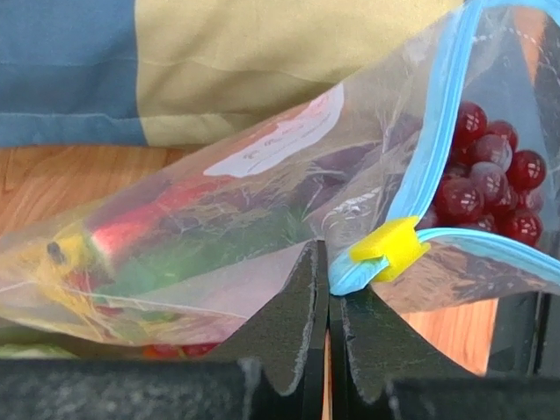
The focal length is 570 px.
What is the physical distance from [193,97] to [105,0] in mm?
76

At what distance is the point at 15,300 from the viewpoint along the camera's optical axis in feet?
0.865

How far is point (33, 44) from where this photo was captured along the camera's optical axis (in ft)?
1.100

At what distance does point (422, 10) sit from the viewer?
332 mm

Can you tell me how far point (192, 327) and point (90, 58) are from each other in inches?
8.50

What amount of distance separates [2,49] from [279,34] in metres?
0.158

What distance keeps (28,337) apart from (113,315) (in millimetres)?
172

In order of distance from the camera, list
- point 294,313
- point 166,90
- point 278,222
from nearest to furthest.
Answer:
point 294,313 → point 278,222 → point 166,90

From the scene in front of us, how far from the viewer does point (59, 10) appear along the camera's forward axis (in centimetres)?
32.8

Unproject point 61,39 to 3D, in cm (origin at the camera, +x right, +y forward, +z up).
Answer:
(-12.5, 33.5, 9.9)

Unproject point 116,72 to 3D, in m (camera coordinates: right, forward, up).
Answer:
(-0.099, 0.354, 0.084)

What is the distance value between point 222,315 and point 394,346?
0.096 meters

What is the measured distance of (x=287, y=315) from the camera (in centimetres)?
9.5

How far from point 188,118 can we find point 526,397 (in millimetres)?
365

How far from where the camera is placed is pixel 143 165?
0.440 metres

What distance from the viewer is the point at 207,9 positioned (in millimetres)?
330

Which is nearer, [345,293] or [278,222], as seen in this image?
[345,293]

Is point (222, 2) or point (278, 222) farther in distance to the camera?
point (222, 2)

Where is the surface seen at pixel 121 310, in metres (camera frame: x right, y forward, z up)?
(-0.056, 0.212, -0.036)

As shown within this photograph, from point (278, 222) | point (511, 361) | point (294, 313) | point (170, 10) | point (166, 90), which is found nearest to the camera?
point (294, 313)

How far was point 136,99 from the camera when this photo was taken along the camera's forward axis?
37.0 cm

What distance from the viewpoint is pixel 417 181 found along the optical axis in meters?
0.124

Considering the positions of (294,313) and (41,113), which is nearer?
(294,313)
